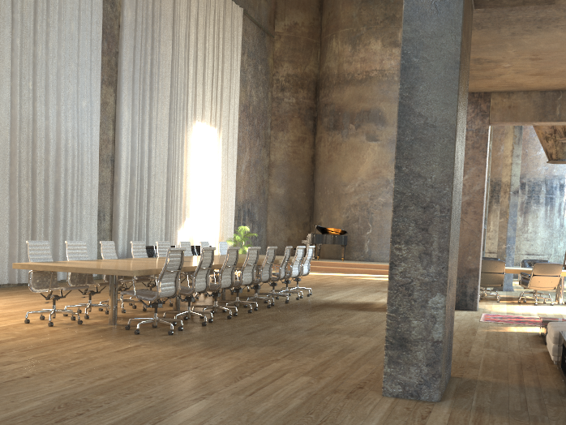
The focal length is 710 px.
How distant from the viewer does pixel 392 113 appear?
26.9m

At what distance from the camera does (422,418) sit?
15.8 ft

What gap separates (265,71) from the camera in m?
27.6

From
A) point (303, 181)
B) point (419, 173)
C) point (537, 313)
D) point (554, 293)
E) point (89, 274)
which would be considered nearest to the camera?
point (419, 173)

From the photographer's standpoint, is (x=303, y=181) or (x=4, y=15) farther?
(x=303, y=181)

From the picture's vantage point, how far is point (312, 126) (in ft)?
96.3

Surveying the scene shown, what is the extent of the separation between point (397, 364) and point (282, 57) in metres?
24.2

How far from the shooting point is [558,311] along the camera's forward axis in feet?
43.5

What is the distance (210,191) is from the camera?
22.3m

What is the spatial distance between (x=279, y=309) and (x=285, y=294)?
137 centimetres

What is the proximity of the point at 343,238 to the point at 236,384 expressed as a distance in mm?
20368

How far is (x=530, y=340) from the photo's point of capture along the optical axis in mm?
9116

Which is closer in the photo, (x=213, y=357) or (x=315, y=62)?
(x=213, y=357)

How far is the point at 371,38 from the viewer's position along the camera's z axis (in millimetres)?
27157

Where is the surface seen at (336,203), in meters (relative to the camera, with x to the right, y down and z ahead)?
(2.03, -0.33, 27.56)

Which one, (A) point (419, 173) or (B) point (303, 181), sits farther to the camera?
(B) point (303, 181)

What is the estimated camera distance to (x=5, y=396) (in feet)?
16.1

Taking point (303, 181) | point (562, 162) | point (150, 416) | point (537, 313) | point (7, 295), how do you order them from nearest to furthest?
point (150, 416), point (7, 295), point (537, 313), point (562, 162), point (303, 181)

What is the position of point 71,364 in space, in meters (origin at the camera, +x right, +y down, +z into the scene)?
(-1.87, 1.34, 6.18)

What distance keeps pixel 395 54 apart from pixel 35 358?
22685 mm

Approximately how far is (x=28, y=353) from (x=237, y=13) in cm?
1927

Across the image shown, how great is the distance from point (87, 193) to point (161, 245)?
14.2 ft

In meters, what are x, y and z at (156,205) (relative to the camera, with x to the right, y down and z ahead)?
(-3.35, -0.17, 18.99)
